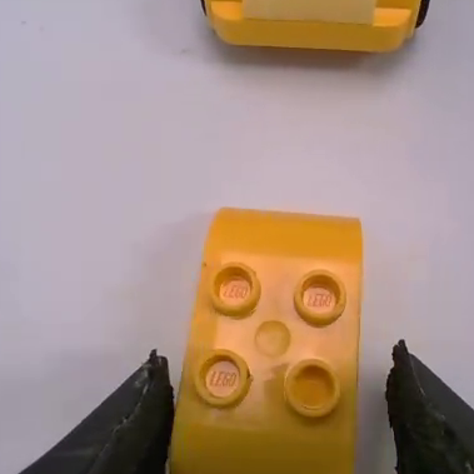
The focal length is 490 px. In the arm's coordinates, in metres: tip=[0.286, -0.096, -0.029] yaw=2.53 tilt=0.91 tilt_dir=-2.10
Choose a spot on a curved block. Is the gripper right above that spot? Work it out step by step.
Curved block: pixel (272, 339)
Where the gripper would land: (274, 383)
Gap right in the picture ≈ 0.001 m
Gap up in the picture ≈ 0.007 m
Picture right, in the arm's axes = (cos(yaw), sin(yaw)) = (cos(2.53), sin(2.53)) = (-0.819, 0.574)
Picture up, in the arm's axes = (-sin(yaw), cos(yaw)) = (-0.574, -0.819)
Move = gap right × picture right + gap up × picture up = 0.001 × (-0.819, 0.574) + 0.007 × (-0.574, -0.819) = (-0.005, -0.005) m
Goal = tip + move = (0.286, -0.096) + (-0.005, -0.005) = (0.281, -0.101) m
Distance to move = √((-0.005)² + (-0.005)²) = 0.007 m
Lined up (within 0.02 m)? 0.007 < 0.02, so yes
